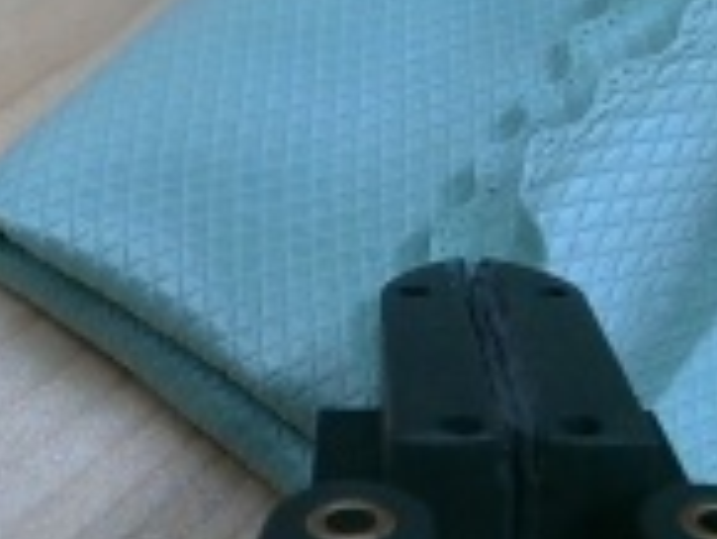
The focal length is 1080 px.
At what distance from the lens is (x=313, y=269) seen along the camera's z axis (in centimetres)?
11.5

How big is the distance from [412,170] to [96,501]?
0.05m

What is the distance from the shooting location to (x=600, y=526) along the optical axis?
0.247ft

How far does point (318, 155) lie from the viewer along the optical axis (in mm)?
133

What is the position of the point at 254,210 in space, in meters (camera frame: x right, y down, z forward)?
(-0.012, -0.007, 0.122)

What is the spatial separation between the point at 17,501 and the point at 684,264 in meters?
0.08

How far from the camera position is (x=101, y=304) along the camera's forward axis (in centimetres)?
12.1

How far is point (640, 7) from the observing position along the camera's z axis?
0.478ft

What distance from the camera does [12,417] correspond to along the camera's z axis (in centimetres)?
12.8

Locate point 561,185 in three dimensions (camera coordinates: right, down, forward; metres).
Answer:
(0.022, -0.009, 0.117)

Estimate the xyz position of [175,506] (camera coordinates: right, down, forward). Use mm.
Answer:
(-21, 28, 126)

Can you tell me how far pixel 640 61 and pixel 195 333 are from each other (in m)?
0.07

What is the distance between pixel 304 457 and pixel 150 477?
2.8cm

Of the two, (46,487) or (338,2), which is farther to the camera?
(338,2)

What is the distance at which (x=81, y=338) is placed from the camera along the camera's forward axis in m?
0.13

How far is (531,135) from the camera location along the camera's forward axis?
12.4 cm

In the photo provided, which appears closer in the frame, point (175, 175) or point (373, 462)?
point (373, 462)

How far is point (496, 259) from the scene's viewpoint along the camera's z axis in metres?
0.10

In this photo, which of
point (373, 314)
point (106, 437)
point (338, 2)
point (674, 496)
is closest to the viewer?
point (674, 496)

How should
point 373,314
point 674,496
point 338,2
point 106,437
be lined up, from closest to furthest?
point 674,496, point 373,314, point 106,437, point 338,2

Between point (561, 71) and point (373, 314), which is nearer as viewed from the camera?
point (373, 314)

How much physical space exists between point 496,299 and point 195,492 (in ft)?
0.16
